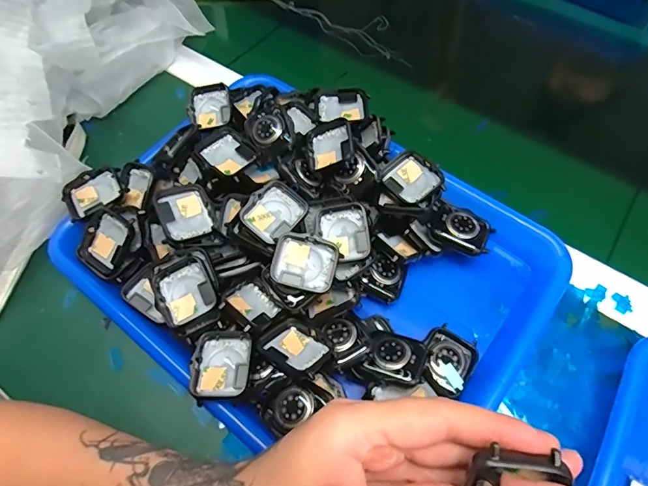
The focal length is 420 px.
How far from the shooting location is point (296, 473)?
0.557 feet

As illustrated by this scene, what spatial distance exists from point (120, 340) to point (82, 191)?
12.3 centimetres

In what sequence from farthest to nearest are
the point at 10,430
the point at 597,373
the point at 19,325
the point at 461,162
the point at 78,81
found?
1. the point at 461,162
2. the point at 78,81
3. the point at 19,325
4. the point at 597,373
5. the point at 10,430

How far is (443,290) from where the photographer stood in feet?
1.091

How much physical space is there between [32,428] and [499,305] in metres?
0.314

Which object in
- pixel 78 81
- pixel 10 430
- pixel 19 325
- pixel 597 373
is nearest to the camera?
pixel 10 430

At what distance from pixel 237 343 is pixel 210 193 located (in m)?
0.116

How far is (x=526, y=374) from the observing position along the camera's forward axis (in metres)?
0.295

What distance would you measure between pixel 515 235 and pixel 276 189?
0.184 metres

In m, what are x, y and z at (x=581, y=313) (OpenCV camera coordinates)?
(0.194, 0.053, 0.320)

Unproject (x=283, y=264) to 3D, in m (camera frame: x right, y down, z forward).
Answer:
(-0.028, 0.015, 0.292)

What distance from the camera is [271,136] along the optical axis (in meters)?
0.330

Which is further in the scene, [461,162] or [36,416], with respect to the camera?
[461,162]

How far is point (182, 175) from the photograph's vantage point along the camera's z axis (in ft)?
1.146

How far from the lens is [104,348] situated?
0.319 m

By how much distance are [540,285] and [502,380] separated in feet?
0.259

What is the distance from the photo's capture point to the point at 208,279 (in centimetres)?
29.0

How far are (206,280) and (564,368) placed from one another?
0.844 ft

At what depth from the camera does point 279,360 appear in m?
0.271

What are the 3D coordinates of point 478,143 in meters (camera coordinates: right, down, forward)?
(0.260, -0.168, 0.714)

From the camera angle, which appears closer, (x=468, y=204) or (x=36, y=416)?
(x=36, y=416)

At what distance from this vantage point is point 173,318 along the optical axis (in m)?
0.282

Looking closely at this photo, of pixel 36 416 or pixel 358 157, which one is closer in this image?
pixel 36 416
